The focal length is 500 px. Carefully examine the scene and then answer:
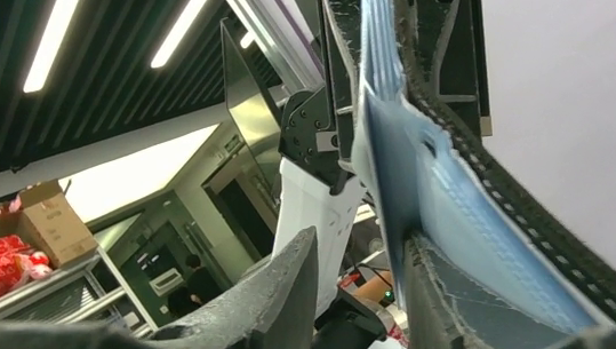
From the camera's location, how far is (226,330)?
7.6cm

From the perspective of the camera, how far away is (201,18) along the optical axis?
3.523 m

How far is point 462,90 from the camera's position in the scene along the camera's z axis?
20.0 centimetres

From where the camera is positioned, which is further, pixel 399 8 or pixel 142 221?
pixel 142 221

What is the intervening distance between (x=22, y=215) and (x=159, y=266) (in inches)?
77.18

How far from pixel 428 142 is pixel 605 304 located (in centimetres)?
4.6

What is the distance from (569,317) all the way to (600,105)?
53.2 centimetres

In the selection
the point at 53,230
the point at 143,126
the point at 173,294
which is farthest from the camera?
the point at 173,294

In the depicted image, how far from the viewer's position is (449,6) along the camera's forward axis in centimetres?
17.7

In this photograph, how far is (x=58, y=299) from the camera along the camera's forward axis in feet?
11.021

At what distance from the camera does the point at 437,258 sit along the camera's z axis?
0.111 meters

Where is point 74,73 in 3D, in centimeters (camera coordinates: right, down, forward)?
(-140.7, -61.3, 319.0)

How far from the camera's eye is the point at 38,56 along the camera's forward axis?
276.3cm

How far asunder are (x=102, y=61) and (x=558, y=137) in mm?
3179

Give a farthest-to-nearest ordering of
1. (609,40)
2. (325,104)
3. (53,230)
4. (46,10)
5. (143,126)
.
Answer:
(143,126)
(53,230)
(46,10)
(609,40)
(325,104)

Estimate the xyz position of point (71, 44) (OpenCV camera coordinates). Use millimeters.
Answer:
(-1305, -725, 2917)

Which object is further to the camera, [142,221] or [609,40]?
[142,221]

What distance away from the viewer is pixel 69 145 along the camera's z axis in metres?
3.983

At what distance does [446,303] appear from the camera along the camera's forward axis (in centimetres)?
8.5

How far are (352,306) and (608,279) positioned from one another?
424mm

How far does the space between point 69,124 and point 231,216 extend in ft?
6.569

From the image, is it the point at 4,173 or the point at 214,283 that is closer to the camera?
the point at 4,173

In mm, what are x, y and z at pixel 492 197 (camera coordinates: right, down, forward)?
(36, 4, 92)
